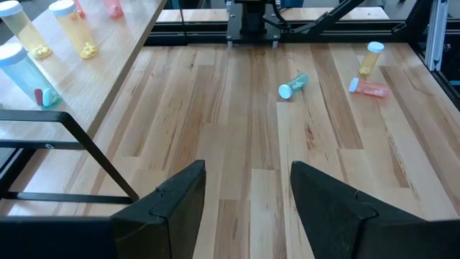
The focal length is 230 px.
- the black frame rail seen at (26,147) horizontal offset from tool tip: 20.4 centimeters to the left
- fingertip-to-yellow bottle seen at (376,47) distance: 43.6 centimeters
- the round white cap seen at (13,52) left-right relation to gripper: left
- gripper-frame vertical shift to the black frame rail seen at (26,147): 3.3 centimeters down
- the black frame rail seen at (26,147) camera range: 21.7 centimeters
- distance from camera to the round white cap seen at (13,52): 19.4 centimeters
